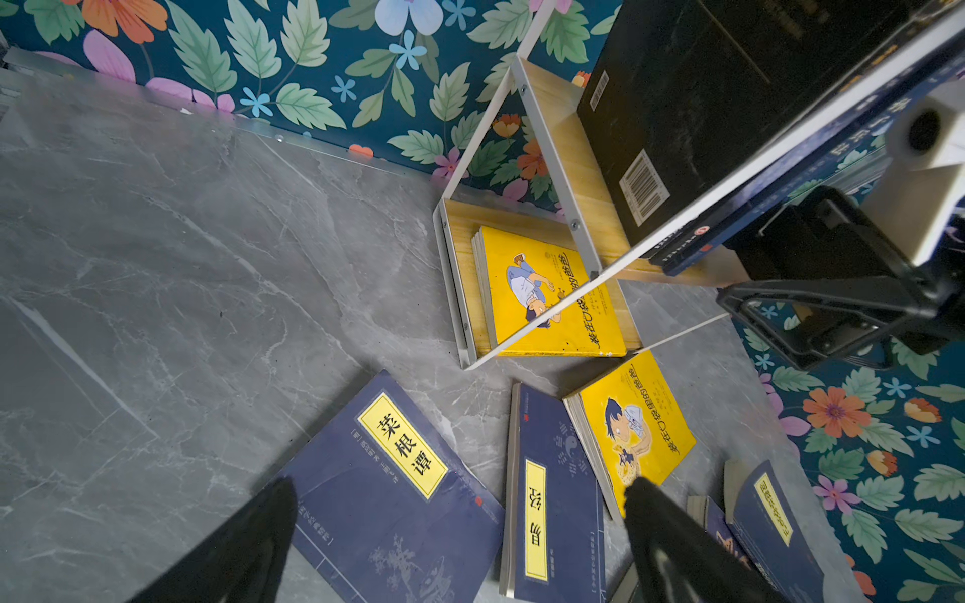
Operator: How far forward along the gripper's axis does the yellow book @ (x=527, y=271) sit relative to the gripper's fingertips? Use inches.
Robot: 12.9
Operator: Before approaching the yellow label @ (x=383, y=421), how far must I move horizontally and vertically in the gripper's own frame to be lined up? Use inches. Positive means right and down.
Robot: [-2.7, 5.2]
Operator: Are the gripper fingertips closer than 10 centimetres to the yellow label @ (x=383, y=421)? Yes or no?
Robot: no
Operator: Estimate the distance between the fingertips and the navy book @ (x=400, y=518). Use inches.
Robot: 8.8
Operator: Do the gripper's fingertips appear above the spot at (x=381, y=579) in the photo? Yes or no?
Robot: yes
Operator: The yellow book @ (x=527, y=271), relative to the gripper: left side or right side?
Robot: right
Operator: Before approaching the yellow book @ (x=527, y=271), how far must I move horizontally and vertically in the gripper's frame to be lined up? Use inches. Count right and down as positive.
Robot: [3.3, 2.5]
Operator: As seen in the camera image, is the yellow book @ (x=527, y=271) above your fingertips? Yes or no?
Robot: yes
